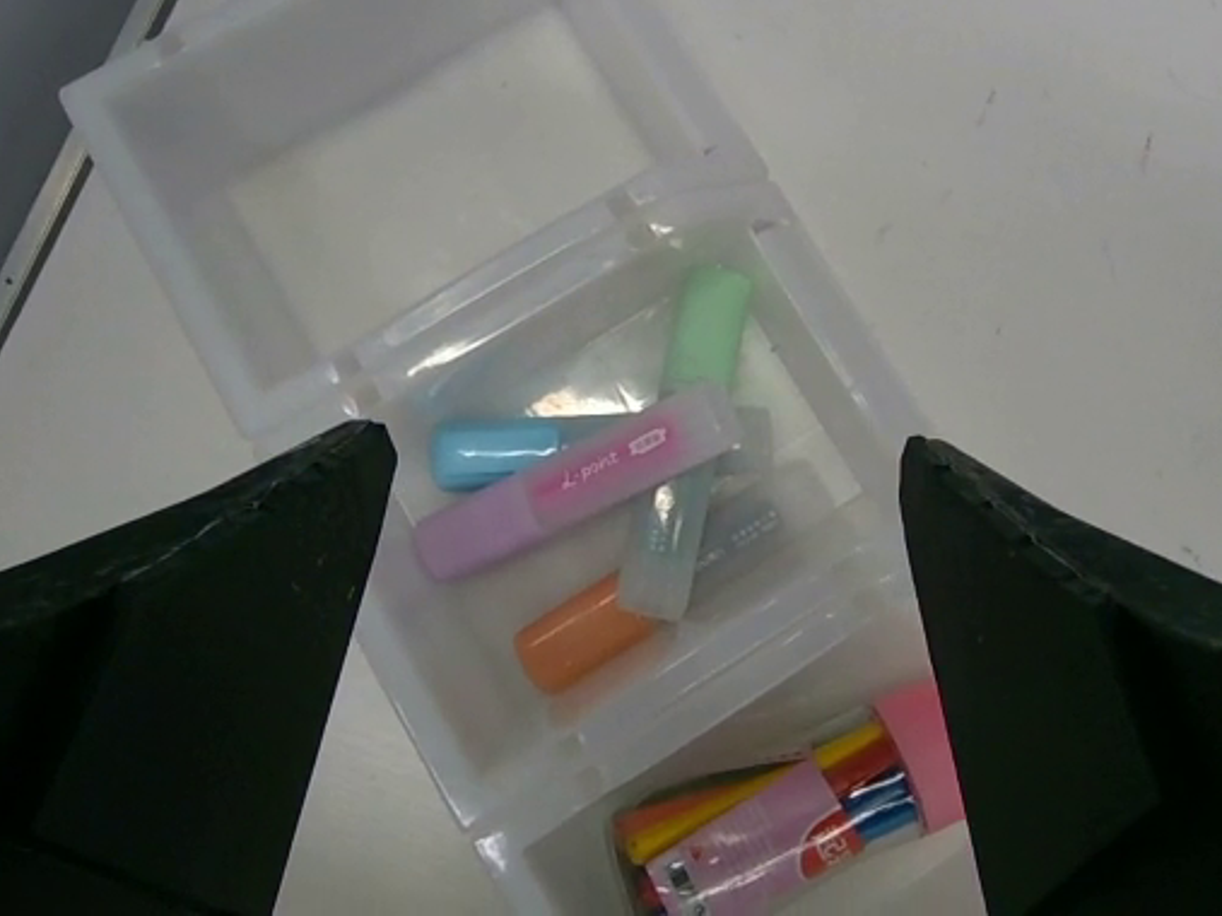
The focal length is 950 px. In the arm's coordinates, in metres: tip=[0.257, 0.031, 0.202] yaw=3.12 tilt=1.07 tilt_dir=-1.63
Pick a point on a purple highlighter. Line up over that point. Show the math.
Purple highlighter: pixel (690, 427)
Going straight down, the gripper lands at: (630, 488)
Gap right in the picture ≈ 0.018 m
Gap up in the picture ≈ 0.019 m
Picture right, in the arm's axes = (cos(yaw), sin(yaw)) = (cos(3.12), sin(3.12)) = (-1.000, 0.022)
Picture up, in the arm's axes = (-sin(yaw), cos(yaw)) = (-0.022, -1.000)
Move = gap right * picture right + gap up * picture up = 0.018 * (-1.000, 0.022) + 0.019 * (-0.022, -1.000) = (-0.018, -0.019) m
Target = tip + move = (0.257, 0.031) + (-0.018, -0.019) = (0.239, 0.012) m
Length of the move = sqrt((-0.018)^2 + (-0.019)^2) = 0.026 m
Lined up already (within 0.02 m)? 0.026 >= 0.02, so no
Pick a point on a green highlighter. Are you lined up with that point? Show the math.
Green highlighter: pixel (712, 312)
Going straight down, the gripper lands at: (630, 488)
Gap right in the picture ≈ 0.026 m
Gap up in the picture ≈ 0.060 m
Picture right, in the arm's axes = (cos(yaw), sin(yaw)) = (cos(3.12), sin(3.12)) = (-1.000, 0.022)
Picture up, in the arm's axes = (-sin(yaw), cos(yaw)) = (-0.022, -1.000)
Move = gap right * picture right + gap up * picture up = 0.026 * (-1.000, 0.022) + 0.060 * (-0.022, -1.000) = (-0.027, -0.059) m
Target = tip + move = (0.257, 0.031) + (-0.027, -0.059) = (0.230, -0.028) m
Length of the move = sqrt((-0.027)^2 + (-0.059)^2) = 0.065 m
Lined up (within 0.02 m)? 0.065 >= 0.02, so no
